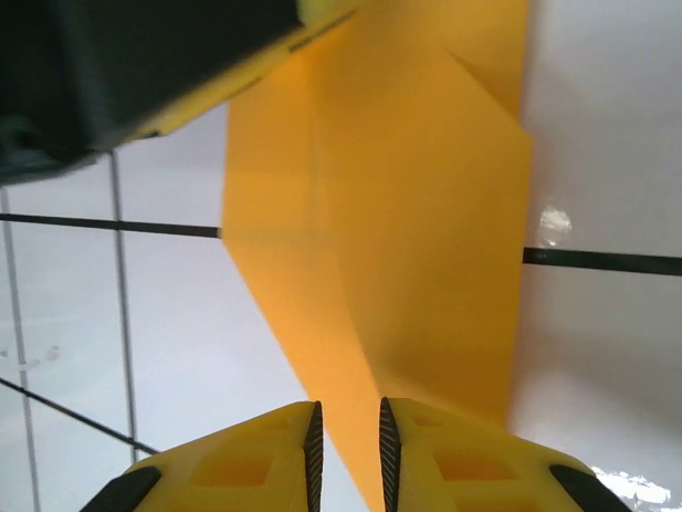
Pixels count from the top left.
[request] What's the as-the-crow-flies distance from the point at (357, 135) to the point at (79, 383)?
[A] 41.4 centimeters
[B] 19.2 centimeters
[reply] [B]
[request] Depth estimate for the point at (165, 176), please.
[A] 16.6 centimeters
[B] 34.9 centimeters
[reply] [A]
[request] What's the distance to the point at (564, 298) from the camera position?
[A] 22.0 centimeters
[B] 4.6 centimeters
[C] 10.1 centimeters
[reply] [C]
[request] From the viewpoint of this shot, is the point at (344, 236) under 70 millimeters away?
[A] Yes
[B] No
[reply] [B]
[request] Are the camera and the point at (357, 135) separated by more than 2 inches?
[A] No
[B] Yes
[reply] [B]
